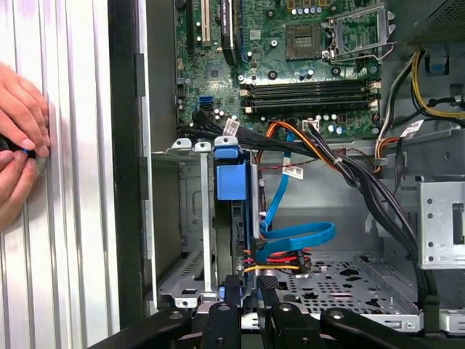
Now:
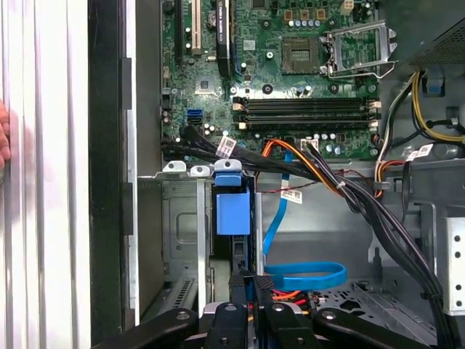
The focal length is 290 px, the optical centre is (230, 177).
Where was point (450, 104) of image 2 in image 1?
[455, 81]
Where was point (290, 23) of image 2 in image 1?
[293, 12]
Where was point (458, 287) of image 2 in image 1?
[430, 244]
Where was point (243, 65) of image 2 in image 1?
[249, 53]
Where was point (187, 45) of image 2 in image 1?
[198, 38]
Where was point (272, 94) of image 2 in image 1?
[277, 80]
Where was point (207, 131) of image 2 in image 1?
[217, 116]
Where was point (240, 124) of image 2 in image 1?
[247, 108]
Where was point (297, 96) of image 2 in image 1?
[300, 80]
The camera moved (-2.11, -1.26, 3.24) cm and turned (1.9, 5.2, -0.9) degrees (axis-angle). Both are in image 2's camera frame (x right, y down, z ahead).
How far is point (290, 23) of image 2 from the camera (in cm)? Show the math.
Match in image 1: (293, 12)
Lens distortion: small
With the camera's turn undone = (293, 12) rotated by (-1.9, -5.2, 0.9) degrees = (267, 28)
Shift in x = 267 - 290 = -23 px
Pixels from centre = 267 - 230 = 37 px
Depth = (focal length * move right - pixels from centre * move ahead) / shift = (290 * (-2.11) - 37 * 3.24) / (-23) = (-611.9 - 119.88) / (-23) = -731.78 / (-23) = 31.8 cm
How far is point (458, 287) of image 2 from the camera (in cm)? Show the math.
Match in image 1: (430, 244)
Lens distortion: small
With the camera's turn undone = (430, 244) rotated by (-1.9, -5.2, 0.9) degrees = (394, 253)
Shift in x = 394 - 458 = -64 px
Pixels from centre = 394 - 230 = 164 px
Depth = (focal length * move right - pixels from centre * move ahead) / shift = (290 * (-2.11) - 164 * 3.24) / (-64) = (-611.9 - 531.36) / (-64) = -1143.26 / (-64) = 17.9 cm
